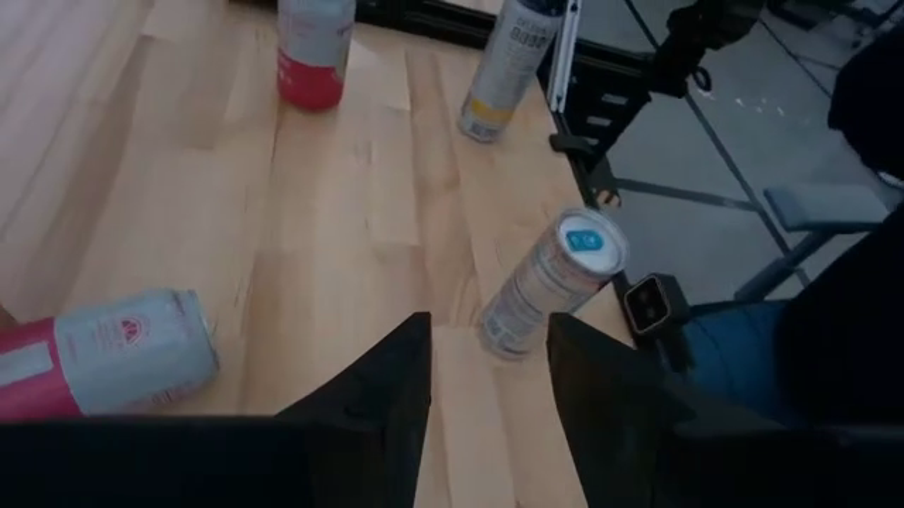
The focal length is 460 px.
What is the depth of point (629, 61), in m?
0.75
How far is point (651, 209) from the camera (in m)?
2.14
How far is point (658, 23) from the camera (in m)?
3.48
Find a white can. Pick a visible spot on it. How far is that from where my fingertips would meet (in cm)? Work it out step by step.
Where the fingertips would meet: at (497, 338), depth ≈ 11.0 cm
White can: at (503, 62), depth ≈ 45.6 cm
Ahead = object depth - fingertip depth = 45.6 - 11.0 = 34.6 cm
Right of the fingertips ≈ 3.8 cm
Down from the fingertips ≈ -21.5 cm
Straight-line distance = sqrt(ahead^2 + right^2 + down^2) = sqrt(34.6^2 + 3.8^2 + (-21.5)^2) = 40.9 cm
